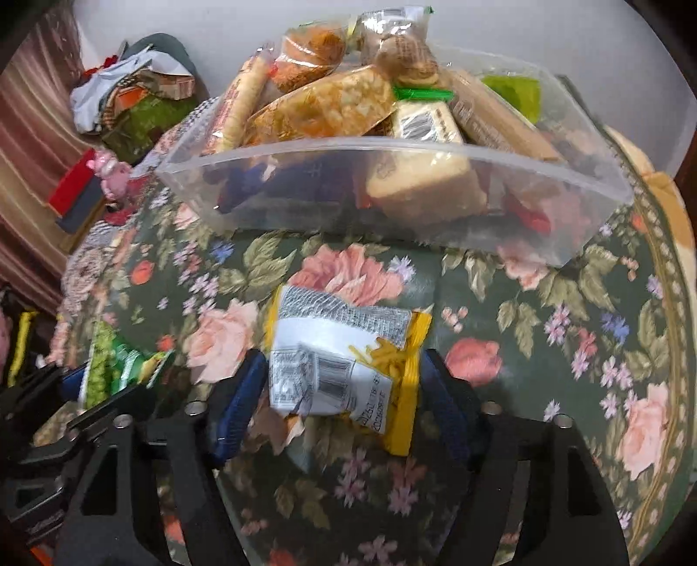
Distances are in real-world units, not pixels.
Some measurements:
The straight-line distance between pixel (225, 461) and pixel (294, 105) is 0.13m.
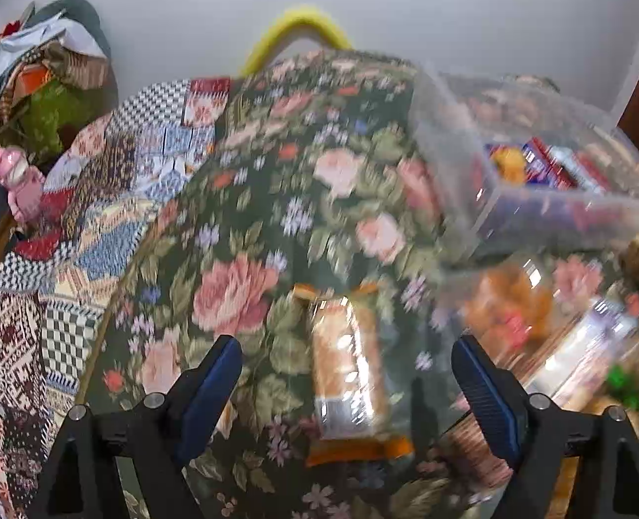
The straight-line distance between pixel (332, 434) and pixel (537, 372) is 0.10m.
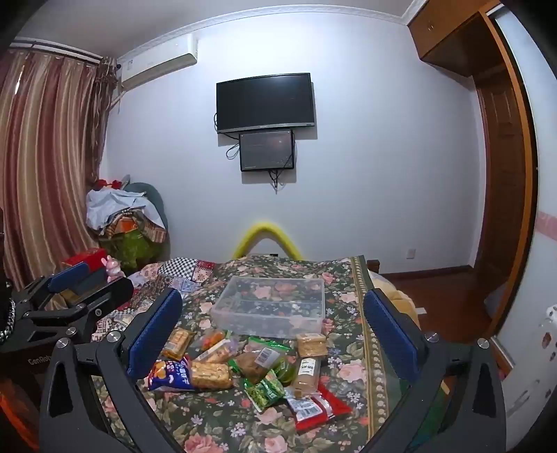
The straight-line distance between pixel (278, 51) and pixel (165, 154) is 1.27m.
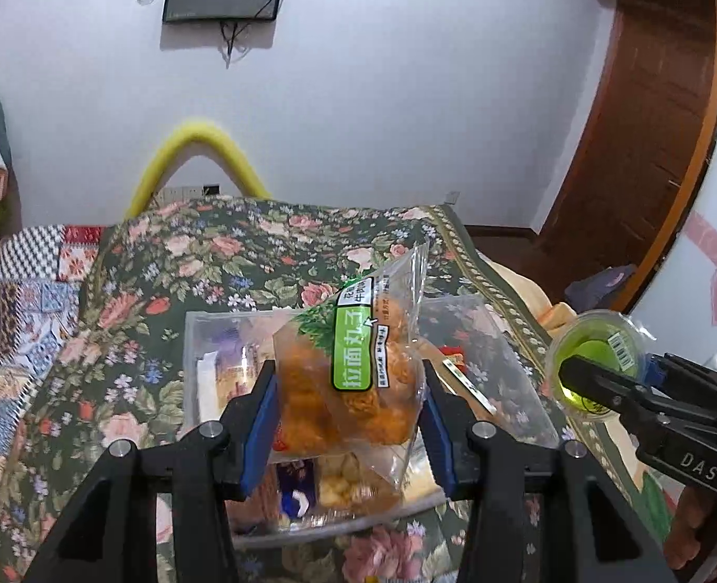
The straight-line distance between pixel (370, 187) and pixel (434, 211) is 0.90m.
